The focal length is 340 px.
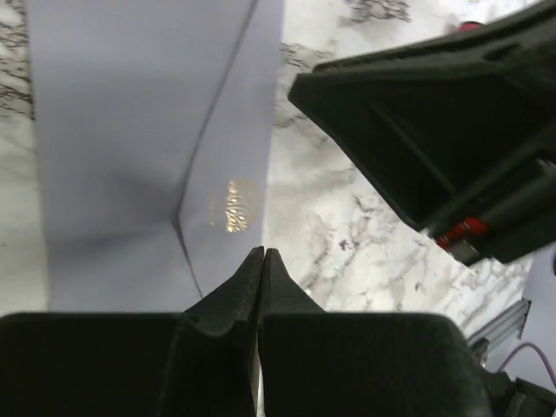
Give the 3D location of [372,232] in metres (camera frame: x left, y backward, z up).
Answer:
(-0.076, -0.285, -0.016)

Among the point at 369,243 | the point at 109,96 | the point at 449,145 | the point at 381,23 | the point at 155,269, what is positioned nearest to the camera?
the point at 449,145

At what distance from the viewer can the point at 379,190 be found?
0.14m

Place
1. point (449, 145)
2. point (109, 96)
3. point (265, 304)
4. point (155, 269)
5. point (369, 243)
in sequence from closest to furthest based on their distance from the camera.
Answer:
point (265, 304) → point (449, 145) → point (109, 96) → point (155, 269) → point (369, 243)

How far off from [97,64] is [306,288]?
0.615 feet

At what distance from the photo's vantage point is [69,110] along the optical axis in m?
0.13

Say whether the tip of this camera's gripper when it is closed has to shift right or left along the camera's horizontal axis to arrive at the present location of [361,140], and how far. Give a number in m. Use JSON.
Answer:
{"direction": "right", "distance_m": 0.040}

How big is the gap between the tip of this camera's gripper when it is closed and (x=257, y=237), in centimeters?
6.0

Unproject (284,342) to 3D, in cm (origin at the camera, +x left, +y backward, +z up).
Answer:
(0.0, -3.1, -1.2)

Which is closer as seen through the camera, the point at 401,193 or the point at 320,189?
the point at 401,193

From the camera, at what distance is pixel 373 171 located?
0.14 metres

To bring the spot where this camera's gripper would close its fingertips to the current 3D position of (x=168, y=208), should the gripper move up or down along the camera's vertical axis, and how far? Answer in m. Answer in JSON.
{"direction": "up", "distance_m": 0.021}

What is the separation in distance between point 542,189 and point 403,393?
0.10 metres

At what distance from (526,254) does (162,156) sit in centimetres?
14.9

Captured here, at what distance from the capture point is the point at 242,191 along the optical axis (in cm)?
19.2

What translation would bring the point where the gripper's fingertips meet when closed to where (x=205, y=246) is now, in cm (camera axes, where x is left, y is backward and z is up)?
(3.5, -3.7, 0.0)

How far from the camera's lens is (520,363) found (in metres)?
0.73

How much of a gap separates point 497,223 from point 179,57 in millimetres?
144

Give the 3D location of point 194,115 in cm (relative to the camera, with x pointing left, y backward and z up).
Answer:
(4.2, -16.3, 4.6)

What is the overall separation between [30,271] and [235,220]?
0.10 metres

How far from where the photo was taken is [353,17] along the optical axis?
21.0cm

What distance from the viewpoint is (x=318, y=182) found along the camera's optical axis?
0.751 ft

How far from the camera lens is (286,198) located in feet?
0.70

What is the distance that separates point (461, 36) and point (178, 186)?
13.4 cm

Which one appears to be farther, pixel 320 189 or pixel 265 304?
pixel 320 189

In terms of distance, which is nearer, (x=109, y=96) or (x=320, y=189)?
(x=109, y=96)

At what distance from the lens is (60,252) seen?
5.61 inches
